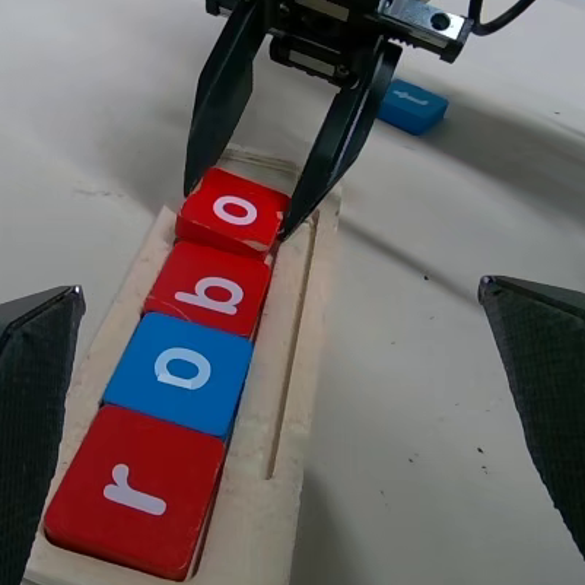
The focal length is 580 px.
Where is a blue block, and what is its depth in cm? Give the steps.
Position in the image: (180, 372)
Opposite edges: (123, 355), (241, 390)
Apparent size = √((241 - 123)² + (390 - 355)²) = 123 px
Actual size ≈ 3.2 cm
Distance = focal length × actual size / apparent size = 580 × 3.2 / 123 = 15.1 cm
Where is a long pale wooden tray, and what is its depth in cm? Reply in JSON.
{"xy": [238, 582], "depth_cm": 12.0}
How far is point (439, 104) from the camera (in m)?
0.28
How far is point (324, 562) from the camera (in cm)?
12.6
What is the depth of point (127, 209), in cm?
20.8
